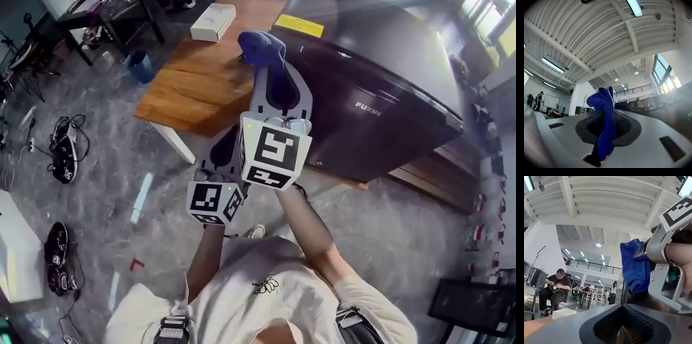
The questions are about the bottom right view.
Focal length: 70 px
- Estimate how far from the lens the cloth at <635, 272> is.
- Approx. 165 millimeters.
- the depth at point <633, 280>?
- Approx. 158 millimeters.
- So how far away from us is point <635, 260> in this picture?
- Approx. 178 millimeters.
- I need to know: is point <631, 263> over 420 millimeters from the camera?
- No.
